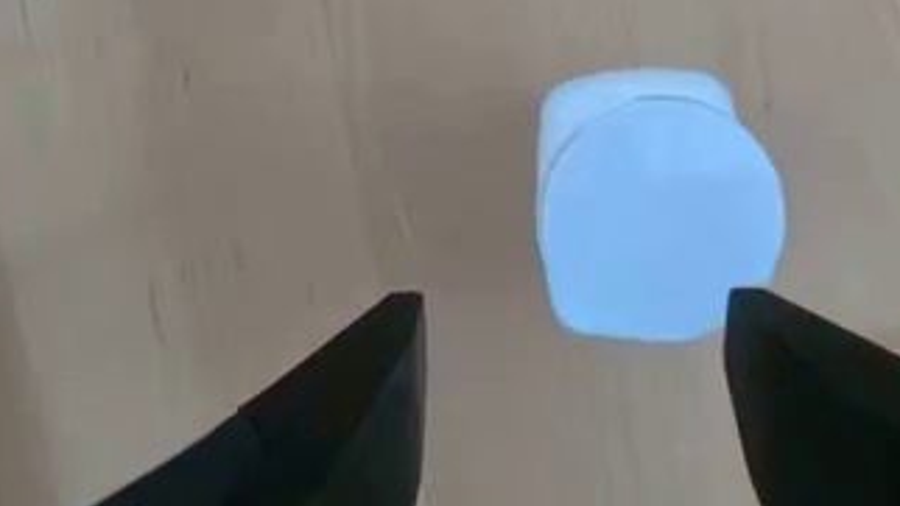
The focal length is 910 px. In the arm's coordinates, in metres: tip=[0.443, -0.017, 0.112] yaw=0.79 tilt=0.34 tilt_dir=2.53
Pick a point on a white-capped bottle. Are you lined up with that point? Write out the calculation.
White-capped bottle: pixel (655, 205)
Where the gripper would land: (585, 288)
Error right in the picture: about 0.011 m
Error up in the picture: about 0.013 m
Picture right, in the arm's axes = (cos(yaw), sin(yaw)) = (cos(0.79), sin(0.79)) = (0.704, 0.710)
Picture up, in the arm's axes = (-sin(yaw), cos(yaw)) = (-0.710, 0.704)
Move = error right * picture right + error up * picture up = 0.011 * (0.704, 0.710) + 0.013 * (-0.710, 0.704) = (-0.001, 0.017) m
New position = tip + move = (0.443, -0.017) + (-0.001, 0.017) = (0.442, 0.000) m
Length of the move = sqrt((-0.001)^2 + 0.017^2) = 0.017 m
Lined up (within 0.02 m)? 0.017 < 0.02, so yes
